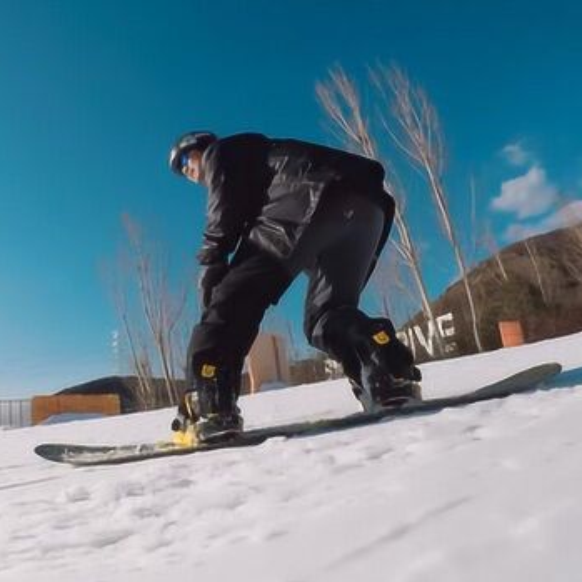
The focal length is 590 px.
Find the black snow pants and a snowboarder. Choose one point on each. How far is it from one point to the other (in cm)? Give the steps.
Black snow pants: at (272, 277), depth: about 175.8 cm
Snowboarder: at (265, 259), depth: about 176.3 cm
Gap across the image: about 5.9 cm
Depth gap = 176.3 - 175.8 = 0.5 cm
Straight-line distance = sqrt(gap across the image^2 + depth gap^2) = sqrt(5.9^2 + 0.5^2) = 5.9 cm
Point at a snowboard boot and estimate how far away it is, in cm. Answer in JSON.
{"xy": [384, 367], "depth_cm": 164.8}
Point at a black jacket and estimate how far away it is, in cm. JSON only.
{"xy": [277, 190], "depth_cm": 180.4}
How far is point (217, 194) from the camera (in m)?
1.780
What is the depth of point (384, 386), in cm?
164.3
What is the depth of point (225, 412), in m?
1.674
